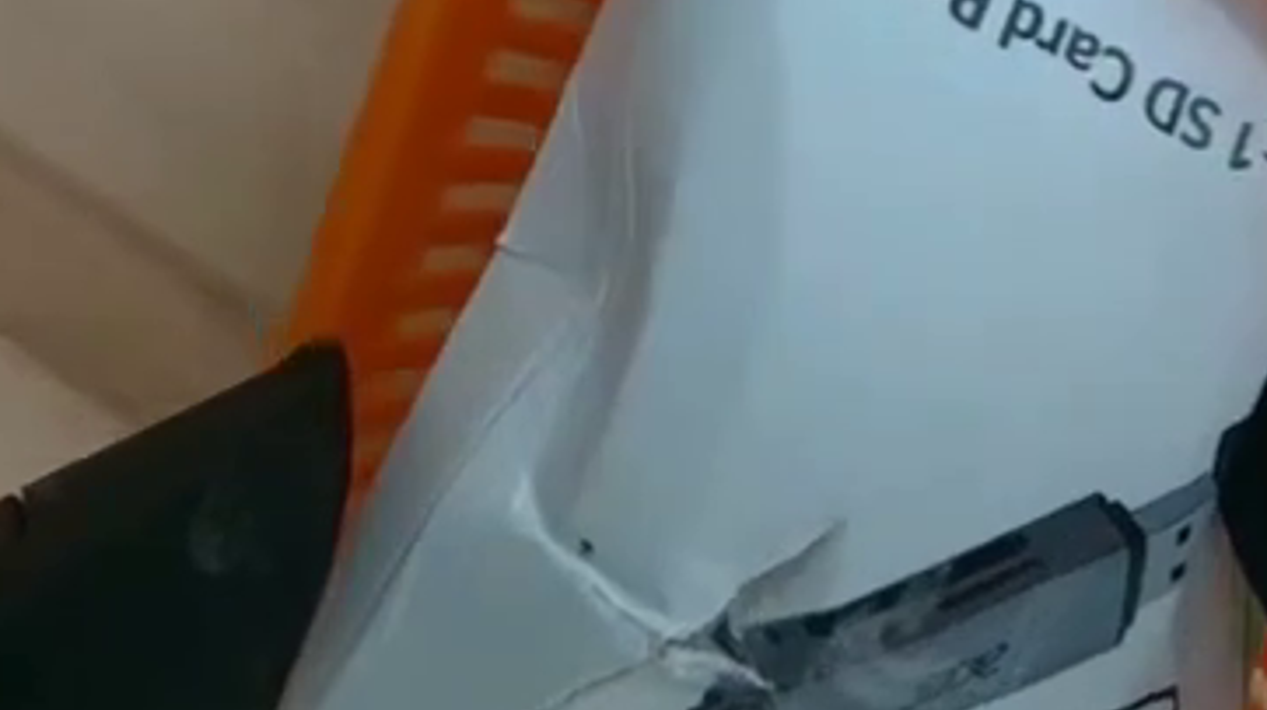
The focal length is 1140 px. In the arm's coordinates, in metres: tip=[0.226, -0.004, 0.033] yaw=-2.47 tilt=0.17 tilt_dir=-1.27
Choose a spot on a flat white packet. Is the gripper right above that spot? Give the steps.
Flat white packet: at (985, 295)
Where the gripper would land: (808, 414)
Error right in the image ≈ 0.012 m
Error up in the image ≈ 0.016 m
Image right, in the arm's axes = (cos(yaw), sin(yaw)) = (cos(-2.47), sin(-2.47)) = (-0.783, -0.622)
Image up, in the arm's axes = (-sin(yaw), cos(yaw)) = (0.622, -0.783)
Move = error right × image right + error up × image up = 0.012 × (-0.783, -0.622) + 0.016 × (0.622, -0.783) = (0.001, -0.020) m
Goal = tip + move = (0.226, -0.004) + (0.001, -0.020) = (0.227, -0.024) m
Distance to move = √(0.001² + (-0.020)²) = 0.02002 m
Lined up (within 0.02 m)? 0.02002 ≥ 0.02, so no
